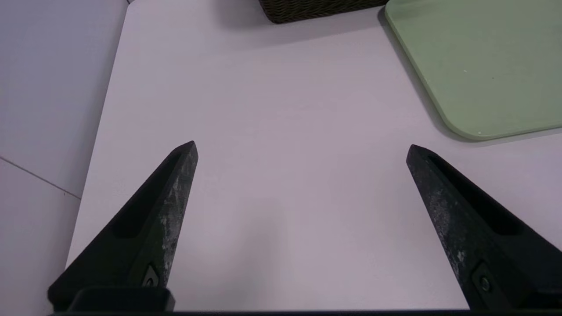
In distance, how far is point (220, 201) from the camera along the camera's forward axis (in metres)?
0.301

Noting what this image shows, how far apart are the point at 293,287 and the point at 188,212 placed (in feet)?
0.434

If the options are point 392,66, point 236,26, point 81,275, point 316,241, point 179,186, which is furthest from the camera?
point 236,26

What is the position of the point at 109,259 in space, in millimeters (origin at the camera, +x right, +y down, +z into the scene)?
(-41, 24, 67)

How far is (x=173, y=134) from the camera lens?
354mm

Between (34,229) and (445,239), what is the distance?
0.347 meters

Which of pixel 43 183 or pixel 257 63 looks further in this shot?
pixel 257 63

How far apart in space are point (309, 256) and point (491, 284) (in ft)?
0.654

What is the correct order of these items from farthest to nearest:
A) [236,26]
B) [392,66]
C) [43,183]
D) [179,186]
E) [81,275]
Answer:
[236,26]
[392,66]
[43,183]
[179,186]
[81,275]

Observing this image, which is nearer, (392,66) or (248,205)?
(248,205)

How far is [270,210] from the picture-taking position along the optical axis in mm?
290

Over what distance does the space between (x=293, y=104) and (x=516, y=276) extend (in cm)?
30.9

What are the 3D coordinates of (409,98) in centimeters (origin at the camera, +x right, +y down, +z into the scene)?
(15.6, -7.4, 34.2)

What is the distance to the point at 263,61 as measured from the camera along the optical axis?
0.402 m

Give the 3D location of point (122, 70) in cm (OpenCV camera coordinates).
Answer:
(-24.0, -13.5, 42.7)

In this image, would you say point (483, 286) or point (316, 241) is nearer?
point (483, 286)

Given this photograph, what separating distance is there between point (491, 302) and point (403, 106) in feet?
0.967

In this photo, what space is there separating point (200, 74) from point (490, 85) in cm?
37.3

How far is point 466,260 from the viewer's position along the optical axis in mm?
85

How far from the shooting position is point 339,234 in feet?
0.887

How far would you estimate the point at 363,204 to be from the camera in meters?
0.282

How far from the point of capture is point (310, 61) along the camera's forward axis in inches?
15.40

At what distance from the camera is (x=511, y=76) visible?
0.339m
